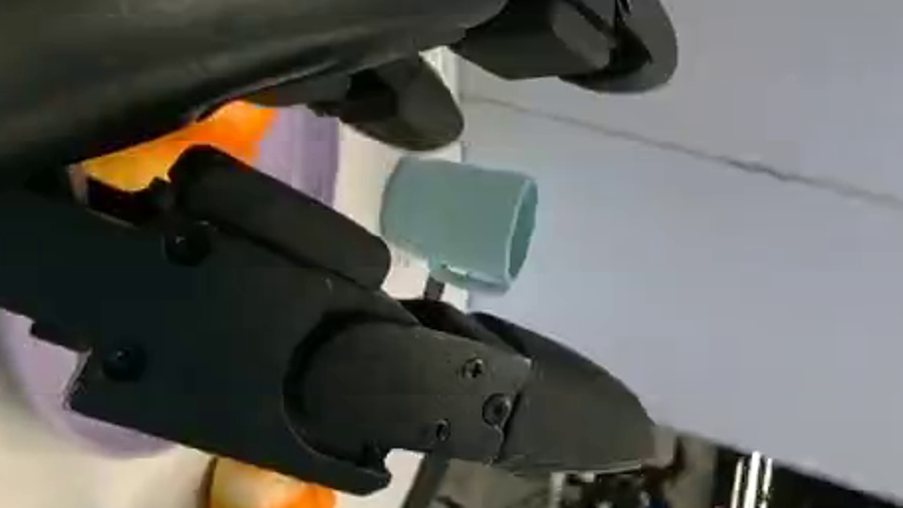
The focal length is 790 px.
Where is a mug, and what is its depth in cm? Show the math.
Pixel: (455, 225)
Edges: (382, 212), (531, 236)
Span in pixels = sqrt((531 - 382)^2 + (236 - 212)^2) = 151 px
True span ≈ 10.5 cm
Distance = focal length * true span / span in pixels = 790 * 10.5 / 151 = 54.9 cm
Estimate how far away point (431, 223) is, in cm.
52.1
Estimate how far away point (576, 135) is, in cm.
61.2
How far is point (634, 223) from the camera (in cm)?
64.4
